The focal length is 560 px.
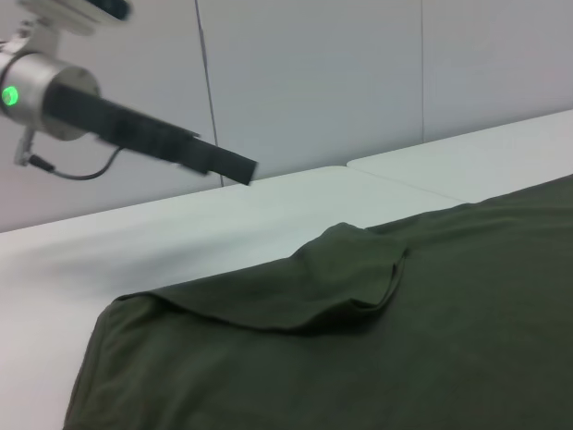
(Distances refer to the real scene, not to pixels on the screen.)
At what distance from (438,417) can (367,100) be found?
715 mm

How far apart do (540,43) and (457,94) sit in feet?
0.672

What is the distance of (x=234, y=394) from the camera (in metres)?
0.337

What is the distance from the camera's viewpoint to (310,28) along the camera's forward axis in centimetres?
86.4

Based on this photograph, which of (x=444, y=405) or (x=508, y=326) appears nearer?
(x=444, y=405)

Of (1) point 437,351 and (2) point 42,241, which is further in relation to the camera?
(2) point 42,241

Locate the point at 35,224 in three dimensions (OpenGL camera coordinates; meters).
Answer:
(-0.342, -0.013, -0.775)

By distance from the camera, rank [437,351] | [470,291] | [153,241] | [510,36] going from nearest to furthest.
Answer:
1. [437,351]
2. [470,291]
3. [153,241]
4. [510,36]

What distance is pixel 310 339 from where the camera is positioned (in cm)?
39.0

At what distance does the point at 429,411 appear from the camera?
30.7 cm

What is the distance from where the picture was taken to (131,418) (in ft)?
1.072

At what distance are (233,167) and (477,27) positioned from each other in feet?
2.323

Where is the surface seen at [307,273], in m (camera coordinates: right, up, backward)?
(0.018, -0.052, -0.496)

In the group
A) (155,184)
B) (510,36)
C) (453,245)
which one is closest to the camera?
(453,245)

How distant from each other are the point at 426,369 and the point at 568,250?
23.9cm

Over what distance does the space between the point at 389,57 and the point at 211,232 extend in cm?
47.5

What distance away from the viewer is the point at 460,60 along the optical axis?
39.69 inches

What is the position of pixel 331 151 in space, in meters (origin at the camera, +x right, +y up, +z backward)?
(0.076, 0.108, -0.945)

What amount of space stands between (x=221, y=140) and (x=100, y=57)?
0.663 ft

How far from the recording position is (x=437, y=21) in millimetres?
963

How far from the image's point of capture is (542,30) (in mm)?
1063

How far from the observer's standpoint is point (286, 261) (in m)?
0.527
